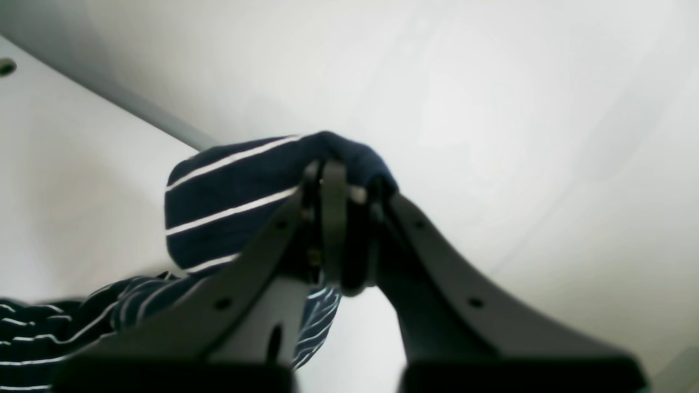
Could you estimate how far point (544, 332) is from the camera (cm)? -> 5.2 centimetres.
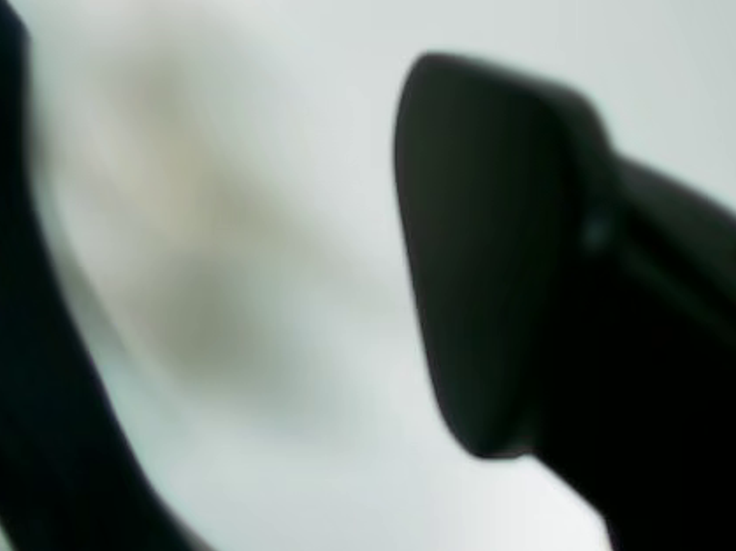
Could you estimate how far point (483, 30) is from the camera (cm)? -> 17.5 centimetres.
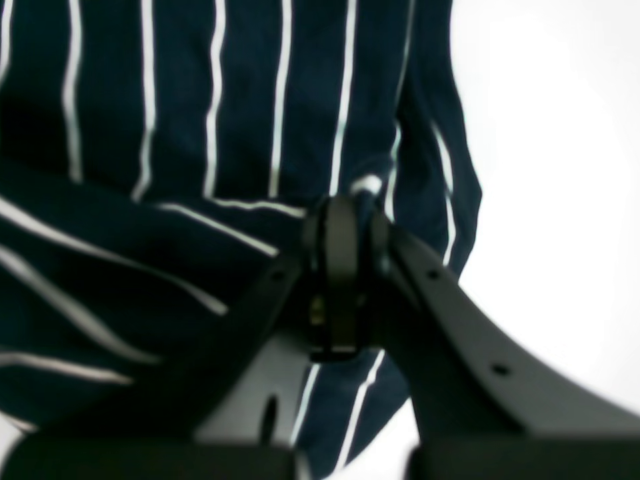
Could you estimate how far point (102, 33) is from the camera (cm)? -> 13.1 centimetres.
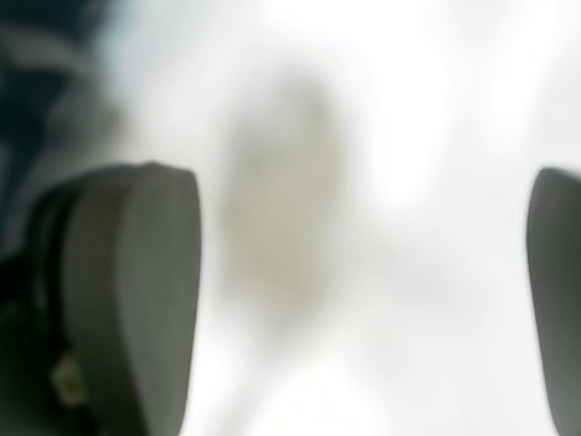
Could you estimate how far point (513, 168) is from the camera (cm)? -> 19.4 centimetres.
